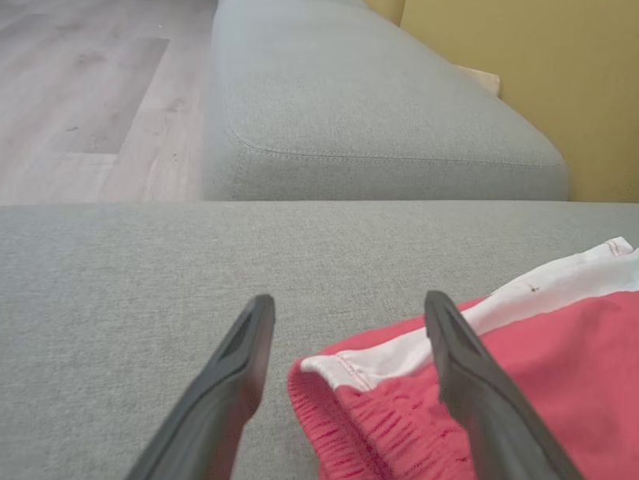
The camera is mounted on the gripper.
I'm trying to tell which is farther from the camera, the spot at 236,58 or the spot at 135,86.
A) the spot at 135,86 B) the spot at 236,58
A
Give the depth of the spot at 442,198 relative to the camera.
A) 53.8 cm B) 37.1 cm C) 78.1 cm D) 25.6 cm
A
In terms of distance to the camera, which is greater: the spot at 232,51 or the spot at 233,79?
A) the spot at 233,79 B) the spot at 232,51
B
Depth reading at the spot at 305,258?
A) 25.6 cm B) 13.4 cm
A
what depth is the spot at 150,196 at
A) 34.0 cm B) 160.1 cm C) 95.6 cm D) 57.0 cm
C
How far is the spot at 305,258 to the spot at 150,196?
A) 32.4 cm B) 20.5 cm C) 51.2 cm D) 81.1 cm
D
